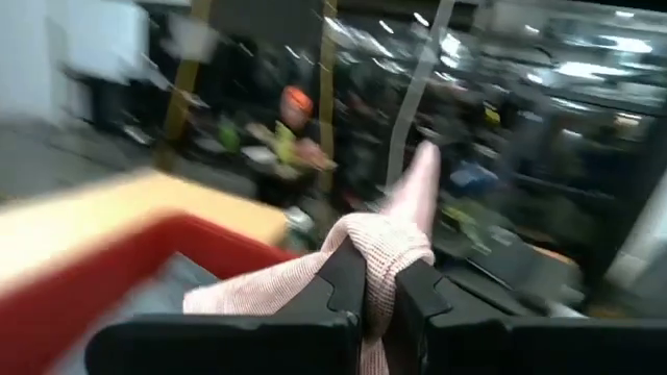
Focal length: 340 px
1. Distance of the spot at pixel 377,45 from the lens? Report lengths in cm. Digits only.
311
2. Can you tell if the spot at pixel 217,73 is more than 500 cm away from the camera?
Nope
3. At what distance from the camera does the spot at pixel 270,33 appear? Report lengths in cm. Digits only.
320
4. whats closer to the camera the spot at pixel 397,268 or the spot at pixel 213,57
spot at pixel 397,268
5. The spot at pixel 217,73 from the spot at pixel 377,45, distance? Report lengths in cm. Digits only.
160
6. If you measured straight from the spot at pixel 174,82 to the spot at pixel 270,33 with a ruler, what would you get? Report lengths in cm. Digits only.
112
